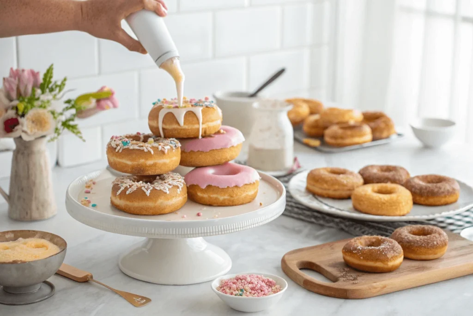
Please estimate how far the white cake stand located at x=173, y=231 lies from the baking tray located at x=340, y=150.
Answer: around 0.64 metres
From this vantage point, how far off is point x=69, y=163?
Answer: around 1.73 metres
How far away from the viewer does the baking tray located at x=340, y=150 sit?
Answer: around 1.76 metres
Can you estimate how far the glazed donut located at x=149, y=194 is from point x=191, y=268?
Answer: around 0.12 metres
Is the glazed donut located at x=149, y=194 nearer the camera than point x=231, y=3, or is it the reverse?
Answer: the glazed donut located at x=149, y=194
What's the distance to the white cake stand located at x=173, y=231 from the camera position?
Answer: around 1.18 metres
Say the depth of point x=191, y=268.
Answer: around 1.26 metres
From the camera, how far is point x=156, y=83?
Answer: around 1.86 metres
